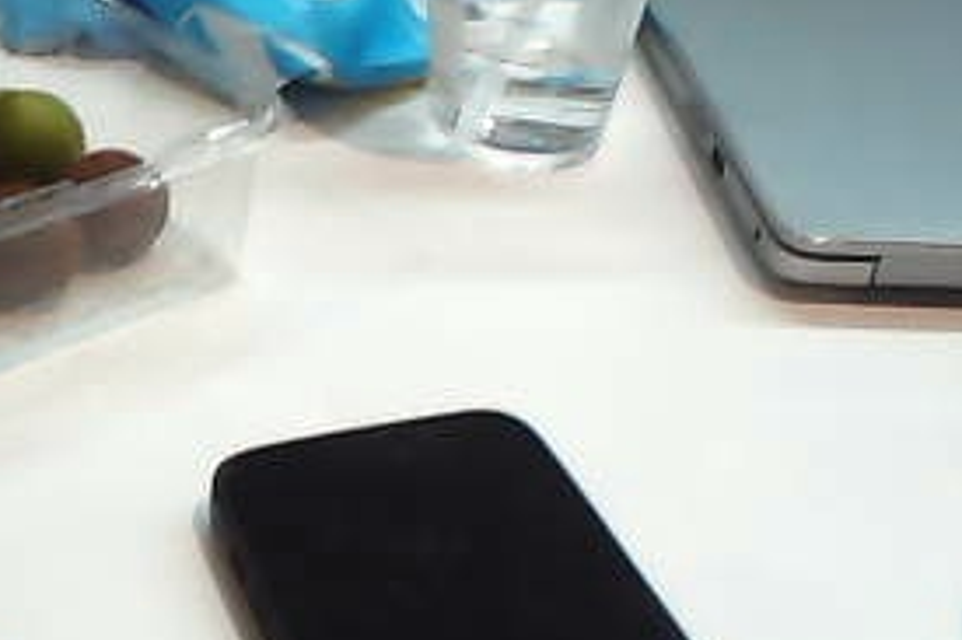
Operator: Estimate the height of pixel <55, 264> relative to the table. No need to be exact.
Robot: Approximately 0.03 meters.
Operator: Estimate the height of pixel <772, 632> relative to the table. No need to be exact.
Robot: Approximately 0.00 meters.
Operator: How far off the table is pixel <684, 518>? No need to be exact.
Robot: Approximately 0.00 meters.
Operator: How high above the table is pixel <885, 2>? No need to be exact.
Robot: Approximately 0.02 meters.
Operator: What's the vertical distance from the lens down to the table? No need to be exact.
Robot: Approximately 0.24 meters.
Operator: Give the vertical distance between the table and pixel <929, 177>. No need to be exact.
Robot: Approximately 0.02 meters.
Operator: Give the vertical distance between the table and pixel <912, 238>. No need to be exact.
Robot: Approximately 0.02 meters.
